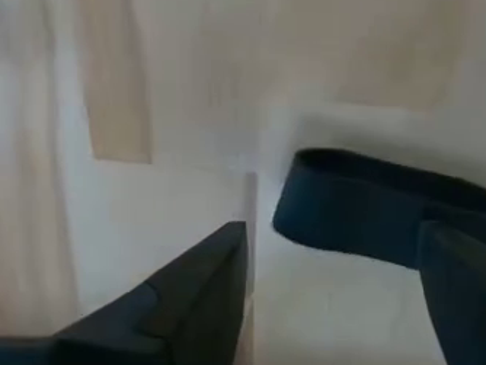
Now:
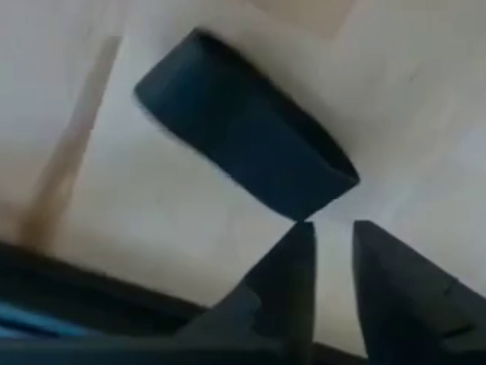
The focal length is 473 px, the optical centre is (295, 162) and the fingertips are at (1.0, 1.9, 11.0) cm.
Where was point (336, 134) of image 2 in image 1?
[474, 180]
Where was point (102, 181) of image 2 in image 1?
[271, 296]
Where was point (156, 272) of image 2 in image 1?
out of view
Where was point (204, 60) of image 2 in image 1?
[311, 174]
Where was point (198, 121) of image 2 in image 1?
[326, 227]
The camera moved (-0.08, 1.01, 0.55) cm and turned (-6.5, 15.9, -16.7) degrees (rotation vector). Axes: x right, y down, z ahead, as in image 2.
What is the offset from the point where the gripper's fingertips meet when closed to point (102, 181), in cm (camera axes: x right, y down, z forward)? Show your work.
Same point in image 1: (271, 296)
Lens distortion: small
With the camera's turn undone = (271, 296) rotated by (6.5, -15.9, 16.7) degrees = (106, 214)
Shift in y = 214 - 181 = 33 px
Pixels from centre = 214 - 162 = 52 px
Depth = (focal length · move down - pixels from centre · move ahead) / shift = (473 · 1.01 - 52 · 0.55) / 33 = (477.73 - 28.6) / 33 = 449.13 / 33 = 13.6 cm
Right of the camera = (x - centre x) · depth / focal length = (102 - 295) · 13.6 / 473 = -5.5 cm
Down from the camera = (y - centre y) · depth / focal length = (181 - 162) · 13.6 / 473 = 0.5 cm
Offset = (right, down, depth) - fingertips = (-5.5, 0.5, 13.6) - (1.0, 1.9, 11.0) = (-6.5, -1.4, 2.6) cm
Between the fingers? no
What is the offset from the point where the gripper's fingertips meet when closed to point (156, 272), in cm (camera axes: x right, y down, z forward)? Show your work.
Same point in image 1: out of view, so can't triangulate
Depth ≈ 16.1 cm
Right of the camera = (x - centre x) · depth / focal length = (156 - 295) · 16.1 / 473 = -4.7 cm
Down from the camera = (y - centre y) · depth / focal length = (272 - 162) · 16.1 / 473 = 3.7 cm
Offset = (right, down, depth) - fingertips = (-4.7, 3.7, 16.1) - (1.0, 1.9, 11.0) = (-5.7, 1.8, 5.1) cm
Between the fingers? no
